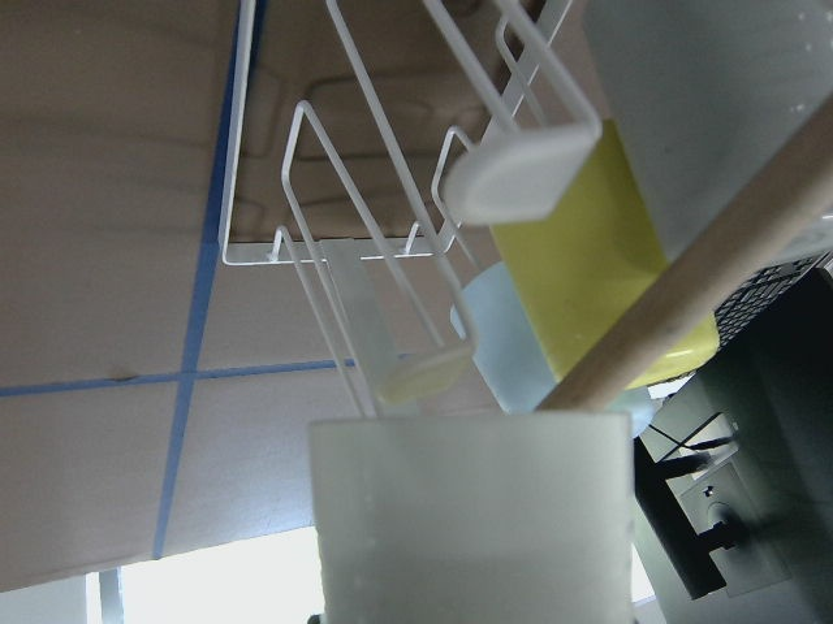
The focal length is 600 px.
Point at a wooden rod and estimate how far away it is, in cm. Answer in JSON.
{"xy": [790, 191], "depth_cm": 10.7}
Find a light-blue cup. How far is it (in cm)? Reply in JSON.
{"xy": [510, 360], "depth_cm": 26.2}
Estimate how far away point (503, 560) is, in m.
0.095
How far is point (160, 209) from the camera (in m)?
0.285
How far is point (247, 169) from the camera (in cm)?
28.1
